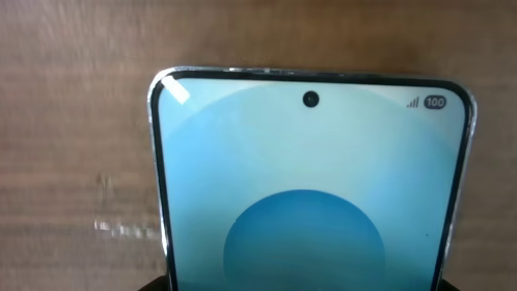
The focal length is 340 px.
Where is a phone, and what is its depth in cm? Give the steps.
Pixel: (309, 160)
Edge pixels: (161, 215), (454, 215)
Size in pixels = 454 - 161 = 293 px
Actual size ~ 6.9 cm
Distance = focal length * actual size / size in pixels = 340 * 6.9 / 293 = 8.0 cm
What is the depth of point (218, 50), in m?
0.077
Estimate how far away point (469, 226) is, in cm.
9.3
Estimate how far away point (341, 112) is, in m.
0.071
